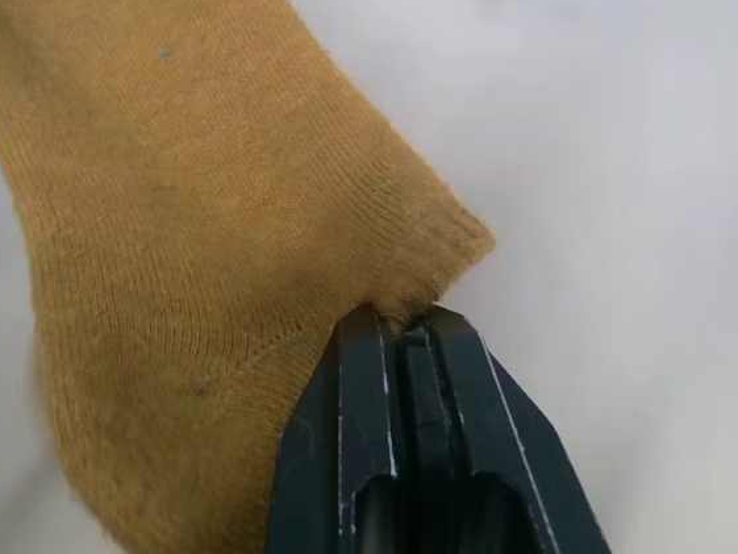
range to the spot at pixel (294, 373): 8.8 cm
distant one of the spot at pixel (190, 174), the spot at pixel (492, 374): the spot at pixel (190, 174)
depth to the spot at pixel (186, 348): 9.1 cm
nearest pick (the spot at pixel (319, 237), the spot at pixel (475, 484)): the spot at pixel (475, 484)
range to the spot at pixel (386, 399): 6.6 cm
